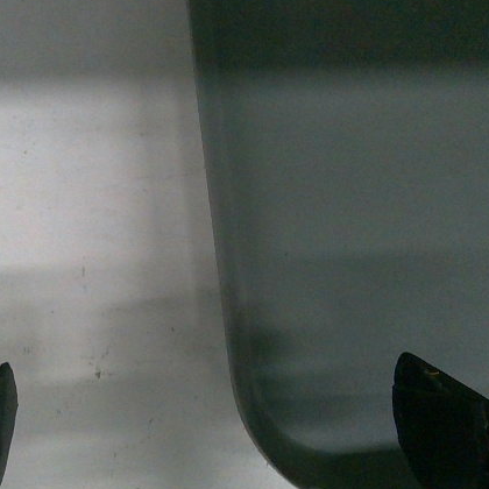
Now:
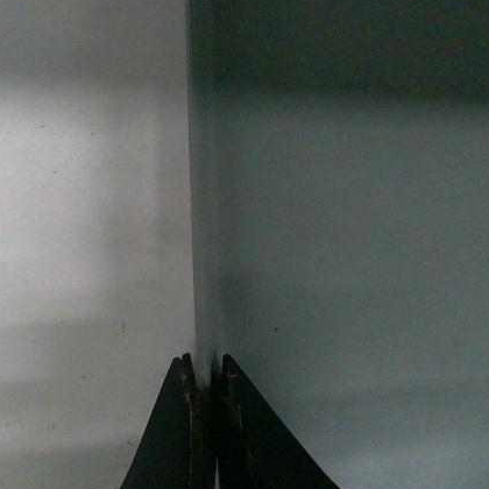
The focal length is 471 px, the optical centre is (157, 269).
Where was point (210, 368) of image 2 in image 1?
on the gripper
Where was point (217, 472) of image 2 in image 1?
on the gripper
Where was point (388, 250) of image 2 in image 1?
[343, 223]
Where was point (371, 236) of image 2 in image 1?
[328, 212]
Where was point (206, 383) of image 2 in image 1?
on the gripper
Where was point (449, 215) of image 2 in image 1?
[398, 193]
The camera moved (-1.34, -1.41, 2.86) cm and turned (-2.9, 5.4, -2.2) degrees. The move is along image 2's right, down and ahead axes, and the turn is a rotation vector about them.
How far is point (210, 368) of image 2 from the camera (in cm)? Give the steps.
Same point in image 1: it moves with the camera, so can't triangulate
Estimated depth ~ 9.2 cm
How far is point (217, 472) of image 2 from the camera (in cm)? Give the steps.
Same point in image 1: it moves with the camera, so can't triangulate
Estimated depth ~ 8.8 cm
